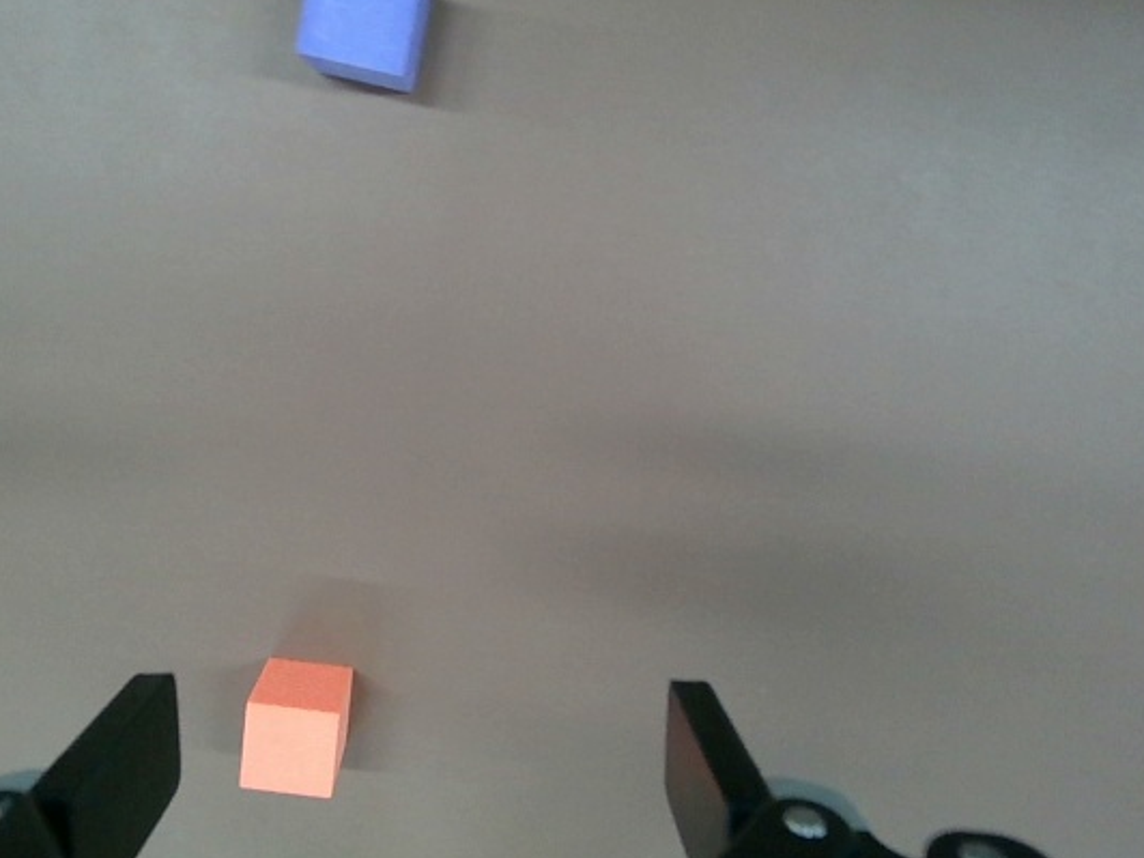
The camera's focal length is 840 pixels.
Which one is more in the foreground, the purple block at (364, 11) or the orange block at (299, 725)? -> purple block
